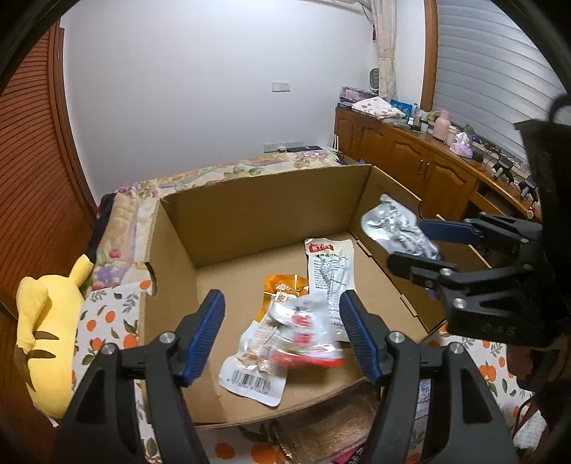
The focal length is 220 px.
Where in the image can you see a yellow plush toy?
[50,328]

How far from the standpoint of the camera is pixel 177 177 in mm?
1142

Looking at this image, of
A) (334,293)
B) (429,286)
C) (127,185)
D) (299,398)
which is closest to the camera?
(429,286)

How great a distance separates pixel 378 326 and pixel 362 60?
2.544 m

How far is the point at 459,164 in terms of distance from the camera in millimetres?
930

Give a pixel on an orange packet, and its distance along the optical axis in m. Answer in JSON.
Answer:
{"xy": [286, 286], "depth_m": 0.274}

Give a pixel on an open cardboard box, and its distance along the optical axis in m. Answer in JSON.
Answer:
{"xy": [250, 214], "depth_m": 0.291}

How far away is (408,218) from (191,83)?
1905 mm

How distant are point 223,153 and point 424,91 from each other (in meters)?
1.906

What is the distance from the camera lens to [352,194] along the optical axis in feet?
1.091

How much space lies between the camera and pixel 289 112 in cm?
183.1

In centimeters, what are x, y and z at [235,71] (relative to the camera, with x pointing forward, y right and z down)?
(141.4, -40.2, -137.3)

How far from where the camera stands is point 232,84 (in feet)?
4.864

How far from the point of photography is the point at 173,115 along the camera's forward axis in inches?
57.51

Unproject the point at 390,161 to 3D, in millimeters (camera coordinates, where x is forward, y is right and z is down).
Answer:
(1510, 841, -594)

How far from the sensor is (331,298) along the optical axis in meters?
0.261

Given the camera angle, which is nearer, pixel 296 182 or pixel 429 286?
pixel 429 286

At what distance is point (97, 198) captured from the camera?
1.560 m

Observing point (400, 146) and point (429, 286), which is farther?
point (400, 146)

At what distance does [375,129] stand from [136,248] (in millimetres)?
1822
